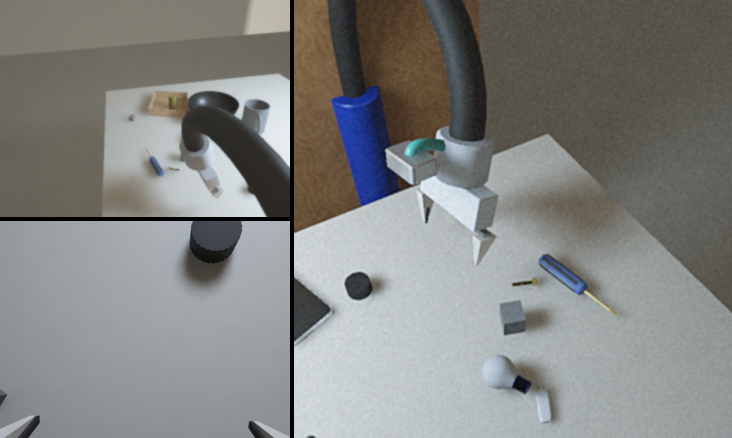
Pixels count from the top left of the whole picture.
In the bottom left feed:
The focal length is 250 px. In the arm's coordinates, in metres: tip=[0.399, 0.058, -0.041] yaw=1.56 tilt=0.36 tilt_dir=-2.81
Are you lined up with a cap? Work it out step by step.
Cap: at (214, 239)
Going straight down, the gripper lands at: (152, 408)
Error right in the image ≈ 0.040 m
Error up in the image ≈ 0.112 m
Image right, in the arm's axes = (cos(yaw), sin(yaw)) = (cos(1.56), sin(1.56)) = (0.011, 1.000)
Image up, in the arm's axes = (-sin(yaw), cos(yaw)) = (-1.000, 0.011)
Move = error right · image right + error up · image up = 0.040 · (0.011, 1.000) + 0.112 · (-1.000, 0.011) = (-0.112, 0.041) m
Goal = tip + move = (0.399, 0.058) + (-0.112, 0.041) = (0.287, 0.099) m
Length of the move = √((-0.112)² + 0.041²) = 0.119 m
Lined up (within 0.02 m)? 0.119 ≥ 0.02, so no
